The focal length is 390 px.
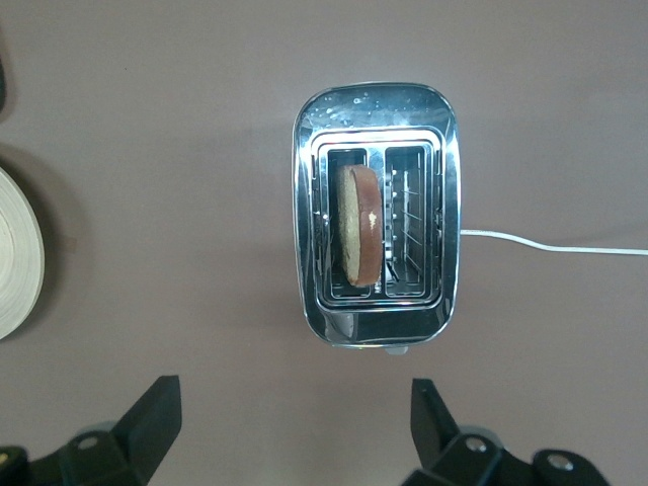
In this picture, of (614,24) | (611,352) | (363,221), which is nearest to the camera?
(363,221)

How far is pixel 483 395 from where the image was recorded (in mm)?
580

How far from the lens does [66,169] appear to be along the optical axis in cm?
54.5

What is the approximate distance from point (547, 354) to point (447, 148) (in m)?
0.392

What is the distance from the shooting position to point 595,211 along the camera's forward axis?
52.9 centimetres

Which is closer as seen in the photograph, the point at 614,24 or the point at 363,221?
the point at 363,221

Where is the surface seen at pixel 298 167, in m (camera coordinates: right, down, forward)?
(-0.026, -0.071, 0.360)

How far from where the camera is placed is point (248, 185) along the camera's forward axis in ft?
1.770

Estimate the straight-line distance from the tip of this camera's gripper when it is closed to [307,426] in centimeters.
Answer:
48.6

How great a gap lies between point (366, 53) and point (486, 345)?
43.9 cm

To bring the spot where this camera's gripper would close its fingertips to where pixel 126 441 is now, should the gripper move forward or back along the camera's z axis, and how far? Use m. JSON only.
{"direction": "back", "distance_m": 0.051}

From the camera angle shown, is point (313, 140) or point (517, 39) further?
point (517, 39)

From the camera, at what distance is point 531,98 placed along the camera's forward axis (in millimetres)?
507

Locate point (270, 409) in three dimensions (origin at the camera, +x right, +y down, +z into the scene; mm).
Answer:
(-85, 251, 594)

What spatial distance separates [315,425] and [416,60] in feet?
1.774

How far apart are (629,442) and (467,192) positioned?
0.455 metres

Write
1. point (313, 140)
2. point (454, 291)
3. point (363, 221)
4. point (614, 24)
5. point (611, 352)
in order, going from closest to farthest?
point (363, 221) → point (313, 140) → point (454, 291) → point (614, 24) → point (611, 352)

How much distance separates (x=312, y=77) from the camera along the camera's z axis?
513 millimetres

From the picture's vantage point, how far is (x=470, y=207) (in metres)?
0.534

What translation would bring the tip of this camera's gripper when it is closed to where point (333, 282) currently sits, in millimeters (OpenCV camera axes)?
(18, -22, 219)

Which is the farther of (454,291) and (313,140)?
(454,291)

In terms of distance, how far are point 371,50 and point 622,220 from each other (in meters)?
0.410

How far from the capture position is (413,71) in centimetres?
50.7

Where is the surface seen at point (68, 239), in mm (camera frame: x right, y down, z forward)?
(-374, -7, 562)

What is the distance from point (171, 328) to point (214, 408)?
141 mm

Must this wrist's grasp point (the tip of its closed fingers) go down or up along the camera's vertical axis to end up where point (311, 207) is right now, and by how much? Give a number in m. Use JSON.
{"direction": "up", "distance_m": 0.094}

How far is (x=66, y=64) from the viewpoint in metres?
0.521
